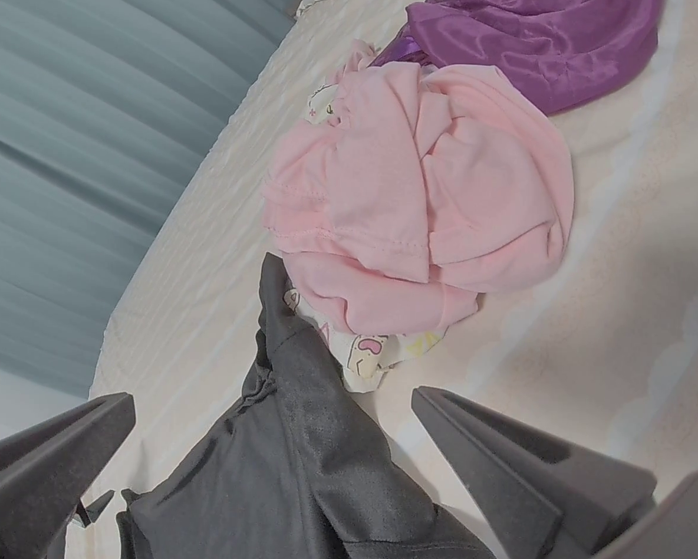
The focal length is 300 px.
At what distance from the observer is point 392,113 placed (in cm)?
14.9

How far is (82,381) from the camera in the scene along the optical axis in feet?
5.479

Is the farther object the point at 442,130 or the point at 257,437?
the point at 257,437

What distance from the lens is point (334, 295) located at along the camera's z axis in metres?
0.188

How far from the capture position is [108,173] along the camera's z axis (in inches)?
42.10

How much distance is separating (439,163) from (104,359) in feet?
4.300

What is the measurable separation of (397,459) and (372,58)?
420 millimetres

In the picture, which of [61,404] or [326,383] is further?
[61,404]

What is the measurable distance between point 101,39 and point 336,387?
1522 millimetres

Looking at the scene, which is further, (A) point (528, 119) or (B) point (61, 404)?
(B) point (61, 404)

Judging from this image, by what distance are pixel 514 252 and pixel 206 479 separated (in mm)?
338

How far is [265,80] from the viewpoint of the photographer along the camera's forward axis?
800 millimetres

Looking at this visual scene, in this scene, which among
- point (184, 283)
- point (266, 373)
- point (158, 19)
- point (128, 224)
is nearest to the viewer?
point (266, 373)

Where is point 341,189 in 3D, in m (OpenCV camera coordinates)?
(-0.003, -0.052, 0.174)

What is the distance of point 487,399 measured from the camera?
6.42 inches

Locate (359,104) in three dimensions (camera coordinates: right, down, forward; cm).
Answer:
(1.1, -10.1, 16.5)

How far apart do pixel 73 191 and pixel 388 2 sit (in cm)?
151.5

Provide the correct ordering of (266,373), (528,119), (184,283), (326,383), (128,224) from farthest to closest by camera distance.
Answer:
(128,224)
(184,283)
(266,373)
(326,383)
(528,119)

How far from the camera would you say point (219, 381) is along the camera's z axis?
33.9cm

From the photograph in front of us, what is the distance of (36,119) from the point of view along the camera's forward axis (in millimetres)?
755

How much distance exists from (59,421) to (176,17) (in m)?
1.502

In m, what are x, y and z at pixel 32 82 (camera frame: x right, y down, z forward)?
(-1.294, -0.834, 0.661)

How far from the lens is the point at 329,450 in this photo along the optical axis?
17.2 cm
